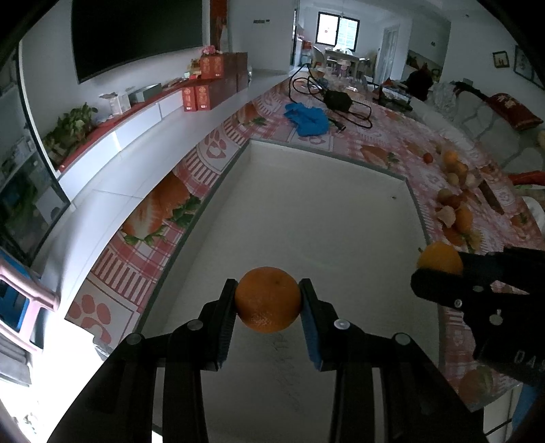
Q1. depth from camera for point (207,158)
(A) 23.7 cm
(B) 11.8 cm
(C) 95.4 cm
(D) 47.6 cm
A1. A

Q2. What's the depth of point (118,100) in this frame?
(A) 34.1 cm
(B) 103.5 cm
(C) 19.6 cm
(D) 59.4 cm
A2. B

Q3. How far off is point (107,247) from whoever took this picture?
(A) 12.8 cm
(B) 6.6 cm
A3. A

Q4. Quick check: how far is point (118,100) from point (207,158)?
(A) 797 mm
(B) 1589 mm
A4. B

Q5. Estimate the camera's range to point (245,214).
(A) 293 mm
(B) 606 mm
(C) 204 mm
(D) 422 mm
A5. C

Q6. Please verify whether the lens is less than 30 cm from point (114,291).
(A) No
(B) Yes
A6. B

